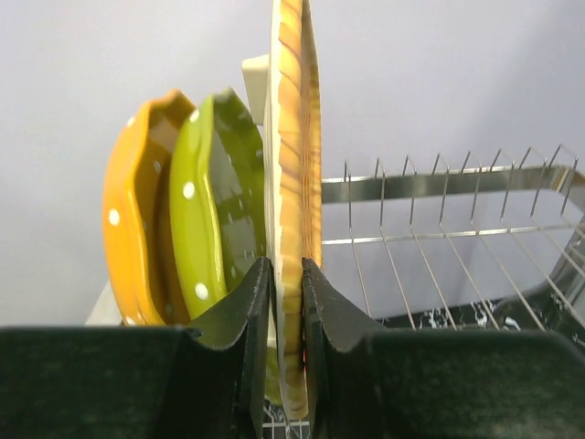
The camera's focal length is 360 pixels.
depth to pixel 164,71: 35.9 cm.
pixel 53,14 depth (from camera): 31.8 cm.
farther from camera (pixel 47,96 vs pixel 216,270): Pixel 47,96.
